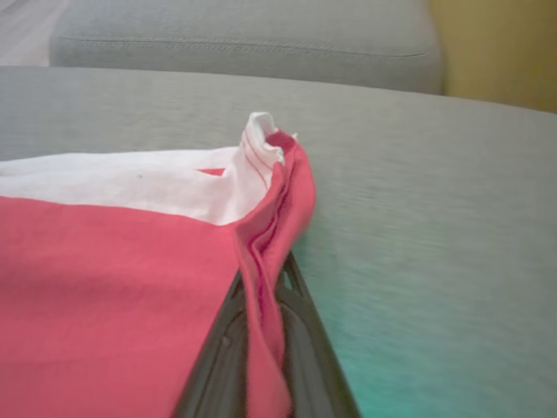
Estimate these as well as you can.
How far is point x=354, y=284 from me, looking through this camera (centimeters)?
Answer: The depth is 13.5 centimeters.
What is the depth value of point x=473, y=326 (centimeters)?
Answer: The camera is 12.7 centimeters from point x=473, y=326.
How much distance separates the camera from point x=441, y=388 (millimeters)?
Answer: 111 millimeters or so.
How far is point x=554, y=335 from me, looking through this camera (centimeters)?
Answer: Its depth is about 12.8 centimeters.
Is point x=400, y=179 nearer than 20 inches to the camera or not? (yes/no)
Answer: yes
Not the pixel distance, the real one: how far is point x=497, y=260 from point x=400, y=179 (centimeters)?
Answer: Just about 6.7 centimeters.
